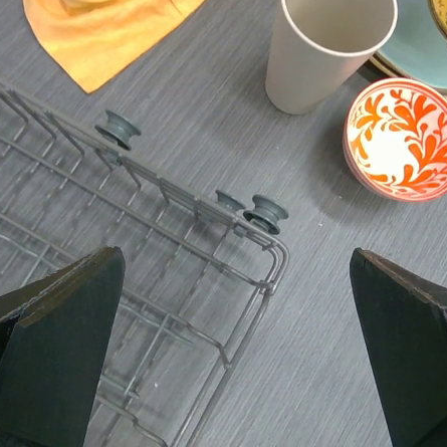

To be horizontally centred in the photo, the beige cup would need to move left.
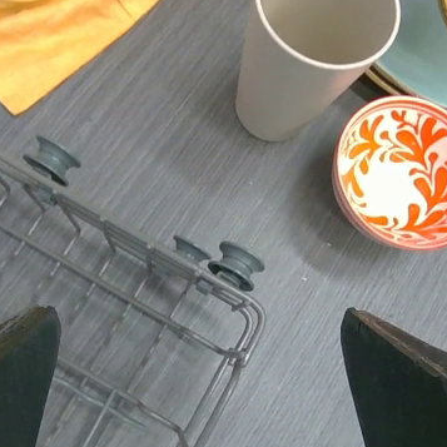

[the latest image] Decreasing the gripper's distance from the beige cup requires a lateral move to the right.
